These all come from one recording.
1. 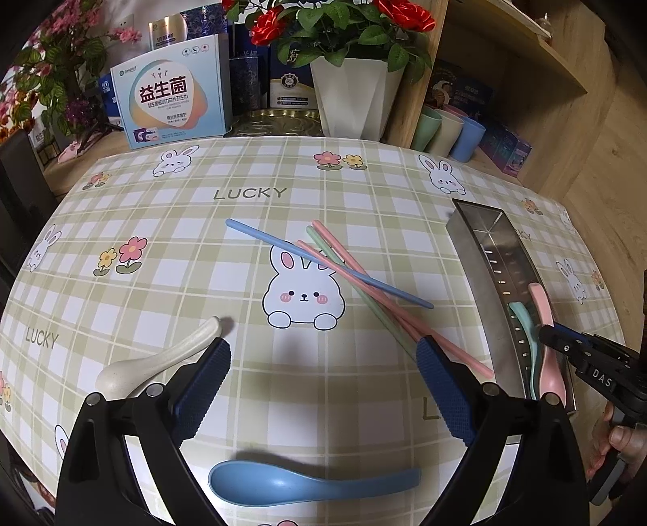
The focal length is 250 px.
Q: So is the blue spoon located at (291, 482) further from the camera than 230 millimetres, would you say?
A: no
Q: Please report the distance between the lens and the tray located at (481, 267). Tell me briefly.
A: About 215 millimetres from the camera.
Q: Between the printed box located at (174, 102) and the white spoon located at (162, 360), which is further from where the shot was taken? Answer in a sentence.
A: The printed box is deeper.
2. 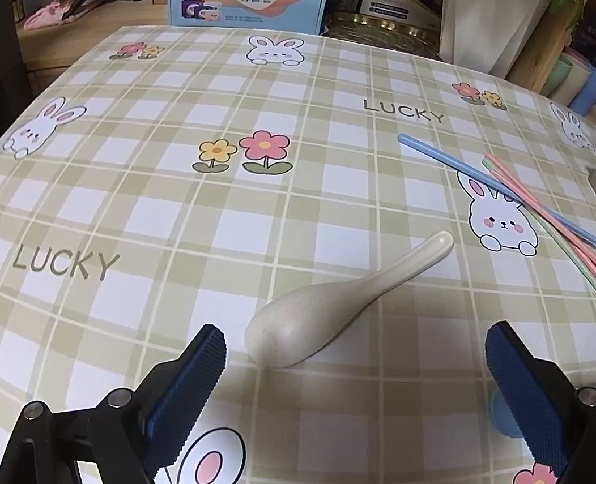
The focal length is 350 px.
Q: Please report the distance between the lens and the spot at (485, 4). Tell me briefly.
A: Close to 348 millimetres.
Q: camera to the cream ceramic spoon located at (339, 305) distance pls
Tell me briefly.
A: Looks like 199 millimetres.
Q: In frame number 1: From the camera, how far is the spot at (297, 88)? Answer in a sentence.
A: I'd estimate 522 millimetres.
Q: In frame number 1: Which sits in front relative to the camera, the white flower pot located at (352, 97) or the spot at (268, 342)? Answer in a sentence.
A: The nearer one is the spot at (268, 342).
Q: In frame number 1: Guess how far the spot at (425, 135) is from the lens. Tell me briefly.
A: Somewhere near 401 millimetres.
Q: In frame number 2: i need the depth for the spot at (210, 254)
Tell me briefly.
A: 214 millimetres or so.
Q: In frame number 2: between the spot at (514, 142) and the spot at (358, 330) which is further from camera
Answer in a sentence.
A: The spot at (514, 142) is further away.
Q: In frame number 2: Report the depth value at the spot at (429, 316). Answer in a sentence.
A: It's about 200 millimetres away.
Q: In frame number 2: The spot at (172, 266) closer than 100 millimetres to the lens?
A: no
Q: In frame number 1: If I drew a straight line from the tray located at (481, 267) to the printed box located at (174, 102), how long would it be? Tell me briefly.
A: Best guess: 603 millimetres.
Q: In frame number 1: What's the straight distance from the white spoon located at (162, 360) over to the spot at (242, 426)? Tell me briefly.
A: Roughly 85 millimetres.
